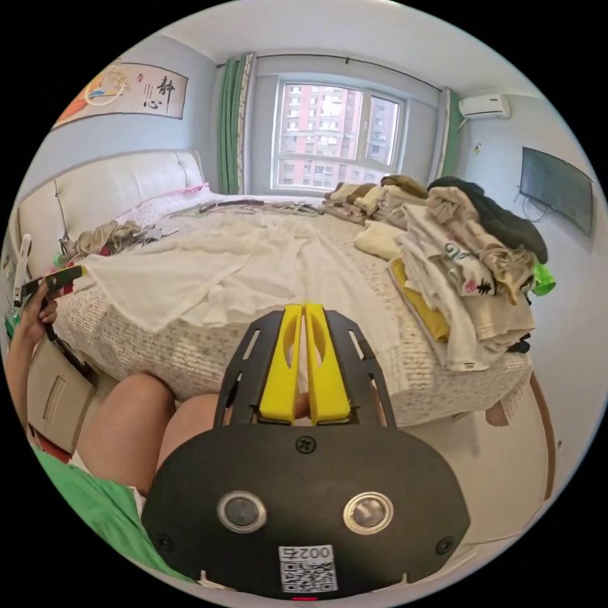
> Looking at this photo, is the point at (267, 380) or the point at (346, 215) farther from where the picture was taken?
The point at (346, 215).
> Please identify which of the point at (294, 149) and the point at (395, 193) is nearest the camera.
The point at (395, 193).
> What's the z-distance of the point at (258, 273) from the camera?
Roughly 0.492 m.
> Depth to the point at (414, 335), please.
Roughly 0.342 m.
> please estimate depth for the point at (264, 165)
Roughly 2.317 m.
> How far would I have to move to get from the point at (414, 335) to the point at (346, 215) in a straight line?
Roughly 0.987 m.
